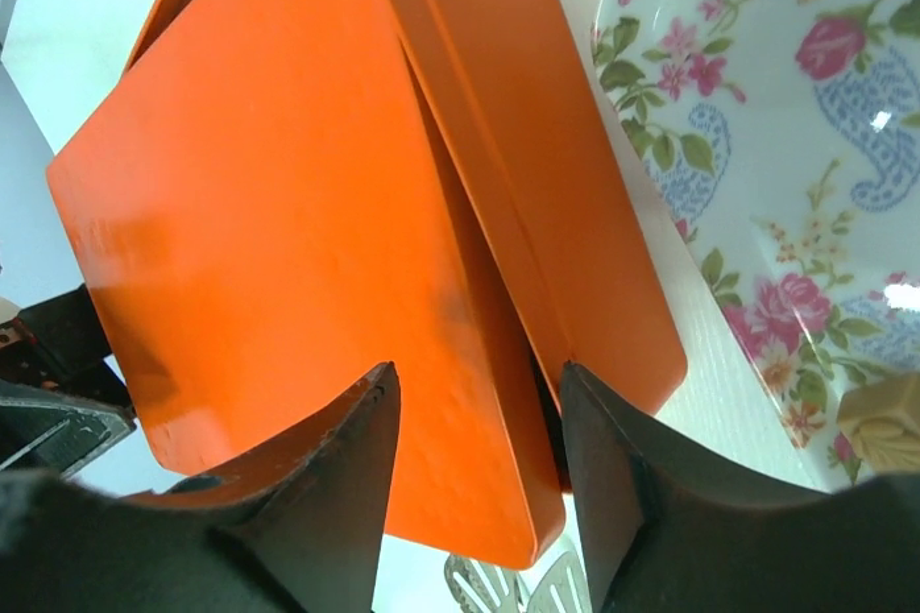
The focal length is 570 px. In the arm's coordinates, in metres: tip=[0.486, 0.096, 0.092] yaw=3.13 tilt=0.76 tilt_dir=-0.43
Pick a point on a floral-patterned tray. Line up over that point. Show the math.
Floral-patterned tray: pixel (828, 102)
Spot straight below the gripper: (481, 369)
Error right in the image ≈ 0.047 m
Error up in the image ≈ 0.064 m
Image right, in the arm's axes = (cos(yaw), sin(yaw)) = (cos(3.13), sin(3.13)) = (-1.000, 0.012)
Image up, in the arm's axes = (-sin(yaw), cos(yaw)) = (-0.012, -1.000)
Move = error right × image right + error up × image up = 0.047 × (-1.000, 0.012) + 0.064 × (-0.012, -1.000) = (-0.048, -0.063) m
Target = tip + move = (0.486, 0.096) + (-0.048, -0.063) = (0.438, 0.033) m
Distance to move = √((-0.048)² + (-0.063)²) = 0.079 m
Already lined up (within 0.02 m)? 0.079 ≥ 0.02, so no
